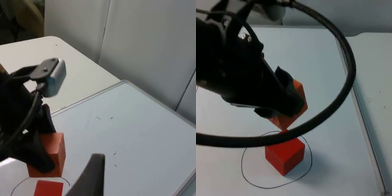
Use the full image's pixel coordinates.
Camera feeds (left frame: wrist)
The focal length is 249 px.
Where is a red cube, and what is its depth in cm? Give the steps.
Pixel: (47, 189)
Edge pixels: (35, 188), (62, 188)
Size in pixels = 62 - 35 = 27 px
Actual size ≈ 4.8 cm
Depth = focal length · actual size / size in pixels = 249 · 4.8 / 27 = 44.3 cm
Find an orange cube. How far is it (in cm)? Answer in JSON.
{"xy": [54, 157], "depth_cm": 37.3}
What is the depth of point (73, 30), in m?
1.120
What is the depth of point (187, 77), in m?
0.794
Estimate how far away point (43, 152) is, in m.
0.356
